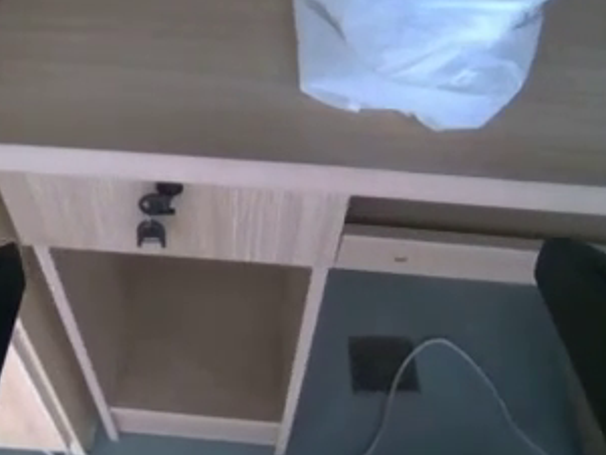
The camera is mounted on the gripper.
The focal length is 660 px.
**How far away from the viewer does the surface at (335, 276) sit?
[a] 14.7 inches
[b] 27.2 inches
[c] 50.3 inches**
c

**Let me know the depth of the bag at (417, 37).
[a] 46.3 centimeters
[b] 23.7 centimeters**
a

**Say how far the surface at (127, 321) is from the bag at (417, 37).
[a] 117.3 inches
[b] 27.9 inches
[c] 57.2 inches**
b

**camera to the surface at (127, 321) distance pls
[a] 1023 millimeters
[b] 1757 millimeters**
a

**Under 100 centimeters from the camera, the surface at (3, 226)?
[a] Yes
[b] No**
a

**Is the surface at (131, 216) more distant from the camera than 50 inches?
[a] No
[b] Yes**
a

